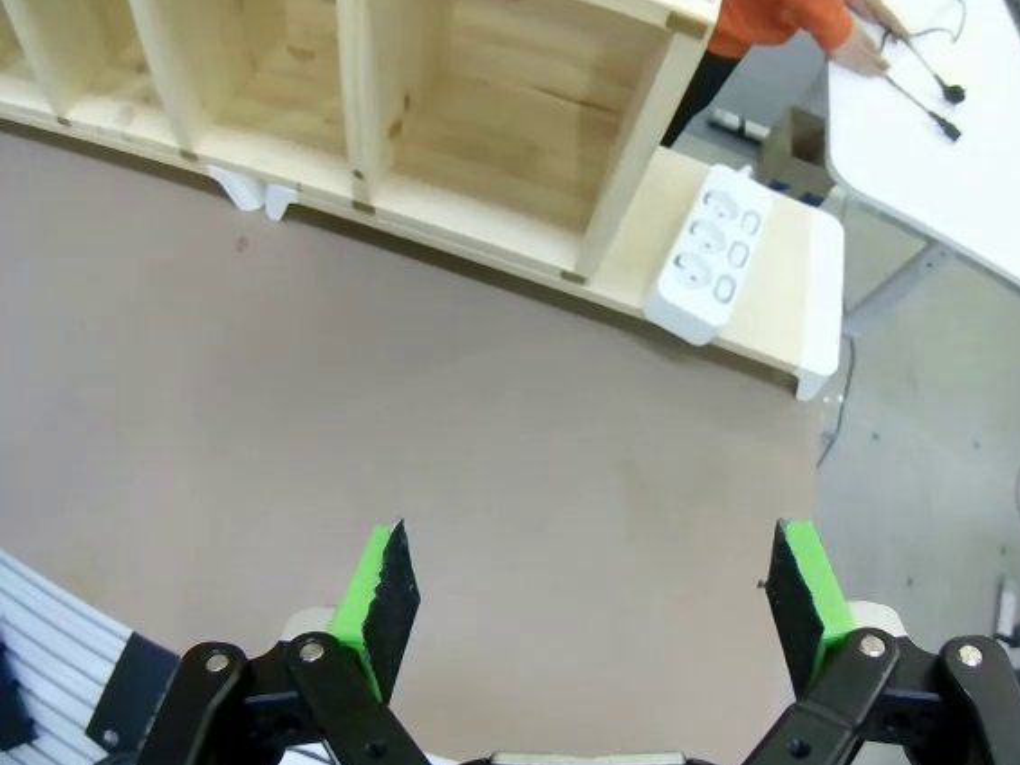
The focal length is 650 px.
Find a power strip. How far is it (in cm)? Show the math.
Location: (714, 248)
Edges: (677, 237), (749, 270)
Size in pixels = sqrt((749 - 677)^2 + (270 - 237)^2) = 79 px
Real size ≈ 7.0 cm
Distance = focal length * real size / size in pixels = 650 * 7.0 / 79 = 57.6 cm
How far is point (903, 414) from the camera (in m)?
1.799
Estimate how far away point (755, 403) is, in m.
0.614
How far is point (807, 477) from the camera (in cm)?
59.4
